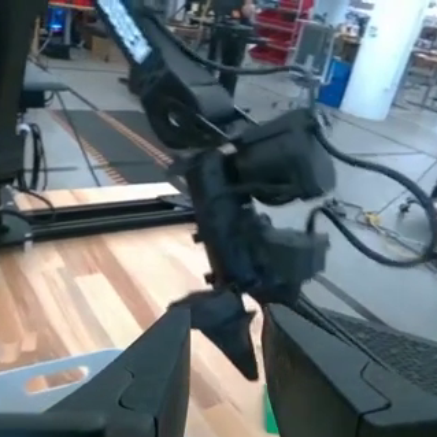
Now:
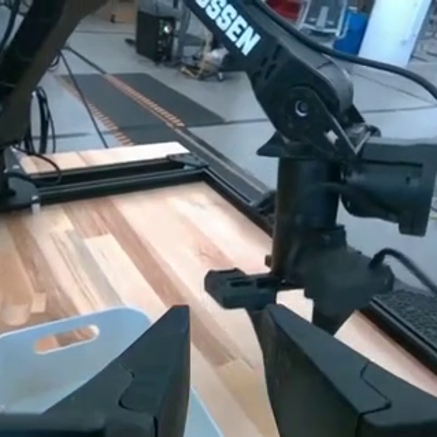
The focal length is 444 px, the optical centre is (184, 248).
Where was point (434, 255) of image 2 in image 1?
[413, 297]
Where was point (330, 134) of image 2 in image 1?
moved
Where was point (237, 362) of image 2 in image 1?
[224, 405]
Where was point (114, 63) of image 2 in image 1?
[107, 100]
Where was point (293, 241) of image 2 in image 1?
moved
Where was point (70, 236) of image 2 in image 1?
[61, 274]
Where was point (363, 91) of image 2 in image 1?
[347, 135]
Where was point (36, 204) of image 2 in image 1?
[29, 241]
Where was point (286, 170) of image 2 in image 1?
moved
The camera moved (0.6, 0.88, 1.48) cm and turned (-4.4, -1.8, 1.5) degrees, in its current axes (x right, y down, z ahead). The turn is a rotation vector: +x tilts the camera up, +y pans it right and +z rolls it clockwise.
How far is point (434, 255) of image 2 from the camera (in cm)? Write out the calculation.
Same point in image 1: (413, 297)
Lens distortion: small
Without the rotation = (413, 297) rotated by (4.4, 1.8, -1.5) degrees = (431, 257)
Shift in x = 431 - 434 = -3 px, too small to triangulate
Depth ~ 238.8 cm
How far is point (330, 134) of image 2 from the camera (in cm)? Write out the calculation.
Same point in image 1: it moved, so can't triangulate
Depth ~ 36.1 cm
